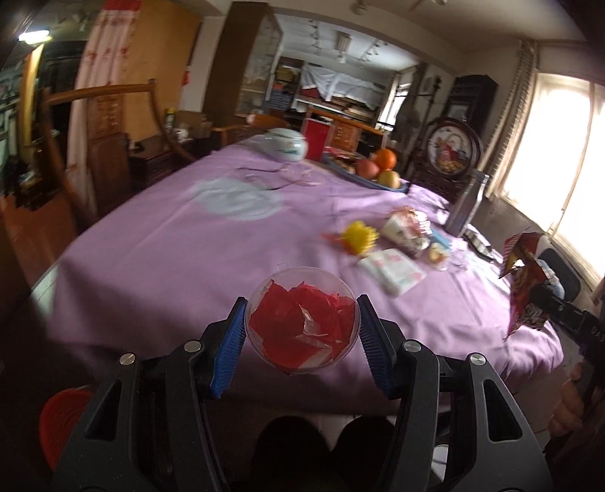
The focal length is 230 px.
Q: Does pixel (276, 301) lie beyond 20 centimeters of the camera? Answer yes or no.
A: no
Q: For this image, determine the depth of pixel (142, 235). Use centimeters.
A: That's 22.8 centimeters.
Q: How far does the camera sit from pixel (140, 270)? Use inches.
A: Around 7.3 inches.
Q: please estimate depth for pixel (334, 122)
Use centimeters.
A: 131.3 centimeters from the camera.
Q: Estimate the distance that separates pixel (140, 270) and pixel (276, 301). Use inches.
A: I get 6.4 inches.
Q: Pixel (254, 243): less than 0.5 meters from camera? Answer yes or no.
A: yes
